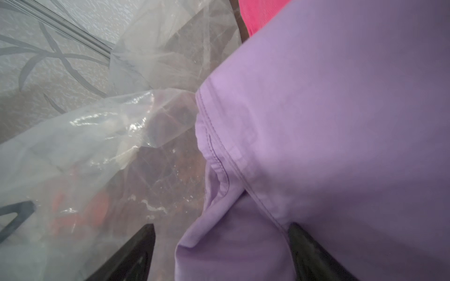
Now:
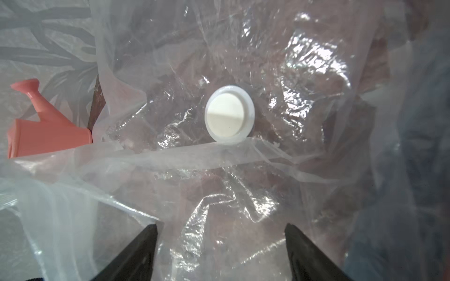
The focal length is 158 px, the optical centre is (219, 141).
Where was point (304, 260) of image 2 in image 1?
on the gripper
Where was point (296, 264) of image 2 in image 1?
on the gripper
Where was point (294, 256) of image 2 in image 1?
on the gripper
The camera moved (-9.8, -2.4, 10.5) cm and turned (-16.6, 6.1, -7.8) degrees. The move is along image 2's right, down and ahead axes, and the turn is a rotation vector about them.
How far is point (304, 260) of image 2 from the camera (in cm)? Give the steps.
In image 1: it moves with the camera, so can't triangulate
Estimated depth ≈ 7.3 cm
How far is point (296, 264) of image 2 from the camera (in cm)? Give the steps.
In image 1: it moves with the camera, so can't triangulate
Estimated depth ≈ 8.2 cm
